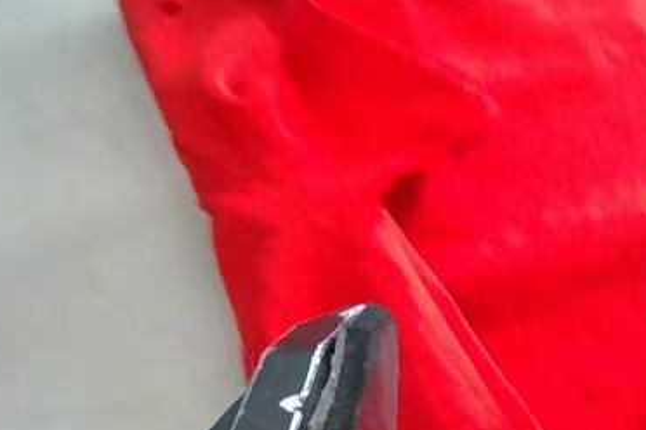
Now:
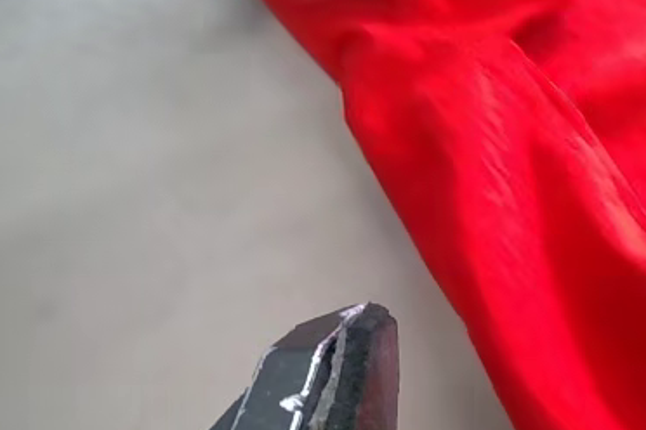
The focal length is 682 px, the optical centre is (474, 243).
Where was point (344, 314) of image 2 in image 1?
on the gripper
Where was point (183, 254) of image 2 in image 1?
[49, 369]
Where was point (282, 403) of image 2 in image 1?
on the gripper
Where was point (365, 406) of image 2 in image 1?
on the gripper
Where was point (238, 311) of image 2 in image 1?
out of view
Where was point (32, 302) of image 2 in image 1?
out of view
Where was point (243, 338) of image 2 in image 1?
out of view
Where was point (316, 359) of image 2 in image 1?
on the gripper
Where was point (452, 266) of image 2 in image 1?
out of view
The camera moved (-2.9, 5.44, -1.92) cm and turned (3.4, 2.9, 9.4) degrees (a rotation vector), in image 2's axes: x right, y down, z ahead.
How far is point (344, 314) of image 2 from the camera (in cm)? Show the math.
Same point in image 1: it moves with the camera, so can't triangulate
Depth by eye ≈ 8.5 cm
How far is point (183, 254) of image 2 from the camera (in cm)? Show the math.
Same point in image 1: (49, 369)
Lens distortion: small
With the camera's turn undone = (49, 369) rotated by (-3.4, -2.9, -9.4) degrees = (24, 491)
Parallax in y = 491 − 254 = 237 px
Pixels from centre = 491 − 243 = 248 px
Depth = (focal length × move down − pixels from centre × move ahead) / parallax = (682 × 5.44 − 248 × (-1.92)) / 237 = (3710.08 − (-476.16)) / 237 = 4186.24 / 237 = 17.7 cm
